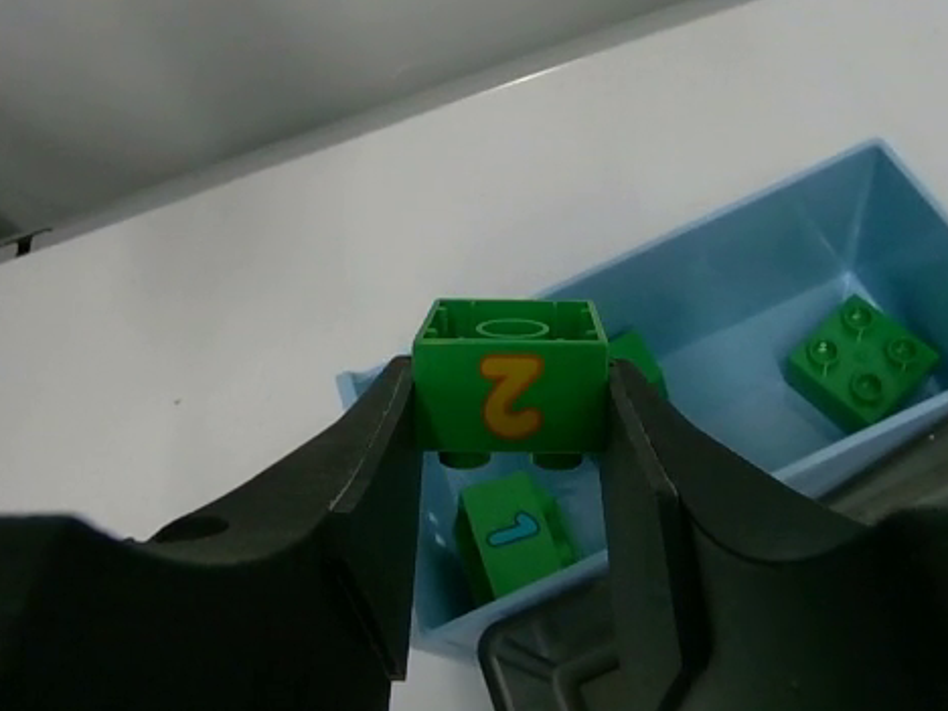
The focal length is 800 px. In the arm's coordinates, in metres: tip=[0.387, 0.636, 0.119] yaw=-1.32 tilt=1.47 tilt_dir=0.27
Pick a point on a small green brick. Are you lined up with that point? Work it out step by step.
Small green brick: at (857, 369)
Where the gripper would land, going straight down: (512, 378)
Error right in the picture ≈ 0.084 m
Error up in the picture ≈ 0.041 m
Picture right, in the arm's axes = (cos(yaw), sin(yaw)) = (cos(-1.32), sin(-1.32)) = (0.248, -0.969)
Picture up, in the arm's axes = (-sin(yaw), cos(yaw)) = (0.969, 0.248)
Move = error right · picture right + error up · picture up = 0.084 · (0.248, -0.969) + 0.041 · (0.969, 0.248) = (0.061, -0.071) m
New position = tip + move = (0.387, 0.636) + (0.061, -0.071) = (0.448, 0.565) m
Distance to move = √(0.061² + (-0.071)²) = 0.094 m
Lined up (within 0.02 m)? 0.094 ≥ 0.02, so no
